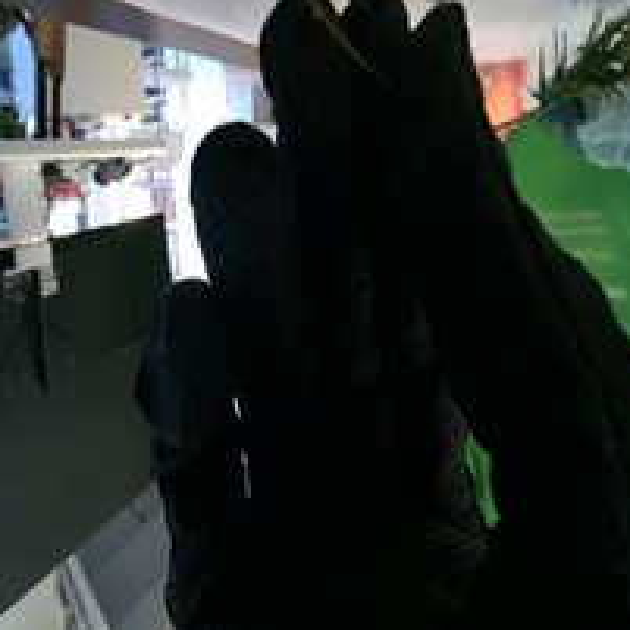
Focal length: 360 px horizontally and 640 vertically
Query: Checking: how far is the spot at pixel [152, 286] from my camera right now? A rough figure will do.
Result: 33in.
Query: What depth does the camera see the spot at pixel [79, 349] at? A rough figure will do.
Result: 29in.
Query: In the actual world, the spot at pixel [29, 543] is how far from the spot at pixel [89, 468]? A rough figure will do.
Result: 4in.
Query: What's the length of the vector from the spot at pixel [45, 220] to the spot at pixel [79, 349]? A rough figure will do.
Result: 8in.
Query: Distance of the spot at pixel [4, 327] from the lens? A rough figure will do.
Result: 25in.
